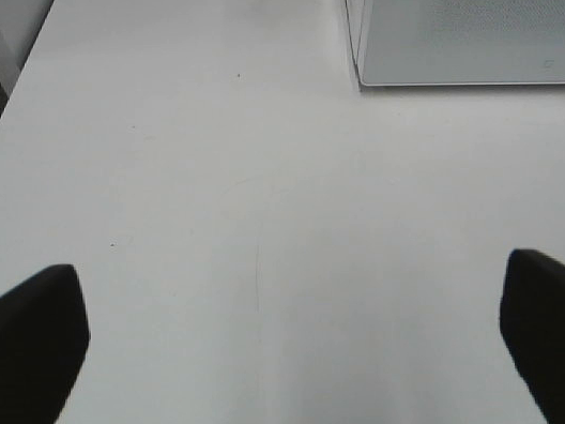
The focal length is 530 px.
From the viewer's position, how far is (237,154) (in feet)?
1.63

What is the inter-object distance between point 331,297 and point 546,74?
32.4 centimetres

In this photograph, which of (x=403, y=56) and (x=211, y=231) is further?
(x=403, y=56)

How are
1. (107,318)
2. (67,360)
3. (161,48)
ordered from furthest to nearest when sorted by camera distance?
(161,48), (107,318), (67,360)

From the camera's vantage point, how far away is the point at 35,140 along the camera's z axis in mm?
511

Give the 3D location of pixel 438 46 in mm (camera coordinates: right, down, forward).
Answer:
(147, -156, 493)

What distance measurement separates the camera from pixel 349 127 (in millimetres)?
516

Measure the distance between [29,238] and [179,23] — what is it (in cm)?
31.6

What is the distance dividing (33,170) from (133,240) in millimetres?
128

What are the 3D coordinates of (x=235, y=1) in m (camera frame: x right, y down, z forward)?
(-0.058, -0.260, 0.651)

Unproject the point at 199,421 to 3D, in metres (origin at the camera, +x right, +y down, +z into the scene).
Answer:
(-0.054, 0.137, 0.354)

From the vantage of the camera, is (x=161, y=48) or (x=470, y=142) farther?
(x=161, y=48)

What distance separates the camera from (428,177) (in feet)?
1.56

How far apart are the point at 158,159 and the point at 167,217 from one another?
7.0 centimetres

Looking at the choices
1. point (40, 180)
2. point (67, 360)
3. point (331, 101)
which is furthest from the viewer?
point (331, 101)

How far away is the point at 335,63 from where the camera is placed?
22.63 inches

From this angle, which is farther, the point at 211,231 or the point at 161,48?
the point at 161,48

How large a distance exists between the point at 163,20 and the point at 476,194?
1.351 ft

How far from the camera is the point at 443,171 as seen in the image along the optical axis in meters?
0.48

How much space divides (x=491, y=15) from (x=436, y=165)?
141mm

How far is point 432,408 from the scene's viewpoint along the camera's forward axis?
14.00 inches

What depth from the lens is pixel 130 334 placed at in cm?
39.1

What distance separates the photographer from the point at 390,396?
0.36 metres
